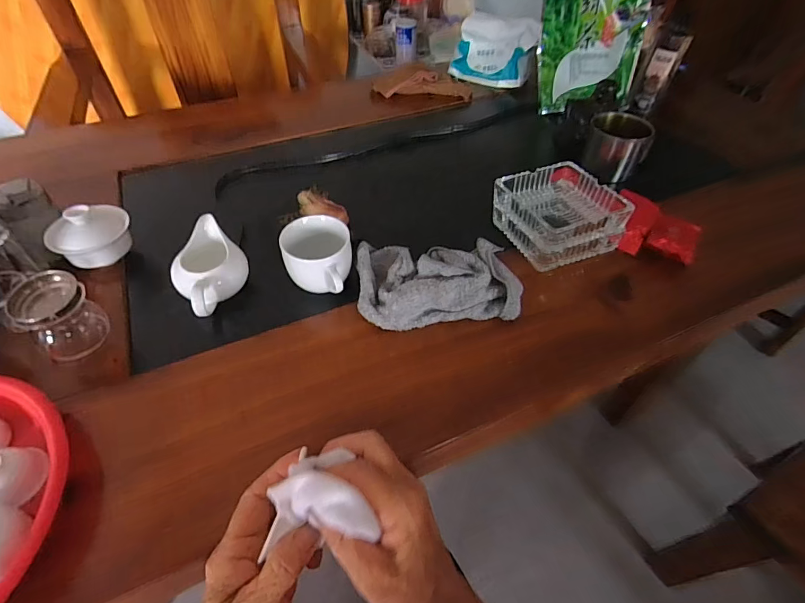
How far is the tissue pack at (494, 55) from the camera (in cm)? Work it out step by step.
Opposite edges: (461, 27), (537, 46)
Real size ≈ 15.7 cm
Size in the image = sqrt((537 - 461)^2 + (46 - 27)^2) = 78 px
Focal length ≈ 420 px
Distance from the camera = focal length * real size / size in the image = 420 * 15.7 / 78 = 84.5 cm
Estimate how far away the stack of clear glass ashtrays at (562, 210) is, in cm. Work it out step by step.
Opposite edges: (492, 210), (633, 210)
Real size ≈ 17.8 cm
Size in the image = 633 - 492 = 141 px
Distance from the camera = focal length * real size / size in the image = 420 * 17.8 / 141 = 53.0 cm
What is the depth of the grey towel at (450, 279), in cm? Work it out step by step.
Opposite edges: (359, 292), (523, 287)
Real size ≈ 18.6 cm
Size in the image = sqrt((523 - 359)^2 + (292 - 287)^2) = 164 px
Distance from the camera = focal length * real size / size in the image = 420 * 18.6 / 164 = 47.6 cm
